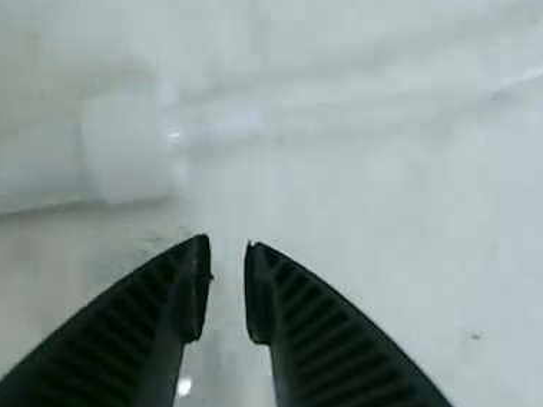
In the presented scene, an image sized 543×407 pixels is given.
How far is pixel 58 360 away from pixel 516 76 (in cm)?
11.1

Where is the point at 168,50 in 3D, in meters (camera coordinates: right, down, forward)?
(-0.023, -0.034, 0.141)

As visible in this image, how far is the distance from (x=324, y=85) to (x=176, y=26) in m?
0.035

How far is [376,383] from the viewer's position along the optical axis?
0.098 m

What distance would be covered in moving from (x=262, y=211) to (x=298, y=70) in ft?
0.110

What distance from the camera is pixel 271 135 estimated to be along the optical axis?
0.148m

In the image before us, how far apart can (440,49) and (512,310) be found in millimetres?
64

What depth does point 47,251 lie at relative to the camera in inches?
6.08

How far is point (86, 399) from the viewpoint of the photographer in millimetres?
90

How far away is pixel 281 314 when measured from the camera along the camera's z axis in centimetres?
11.6

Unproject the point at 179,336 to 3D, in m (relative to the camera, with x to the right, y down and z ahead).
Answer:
(-0.017, 0.024, 0.119)

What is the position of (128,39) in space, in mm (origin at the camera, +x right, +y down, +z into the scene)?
(-32, -36, 141)

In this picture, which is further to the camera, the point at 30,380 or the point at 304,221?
the point at 304,221

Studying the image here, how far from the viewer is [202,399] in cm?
16.2

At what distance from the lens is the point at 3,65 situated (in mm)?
145

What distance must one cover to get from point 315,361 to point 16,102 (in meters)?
0.092

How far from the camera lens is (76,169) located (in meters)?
0.146

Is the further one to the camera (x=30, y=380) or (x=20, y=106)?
(x=20, y=106)

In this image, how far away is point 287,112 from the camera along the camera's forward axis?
0.146m

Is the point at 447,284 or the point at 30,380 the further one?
the point at 447,284

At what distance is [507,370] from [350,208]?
0.056 m
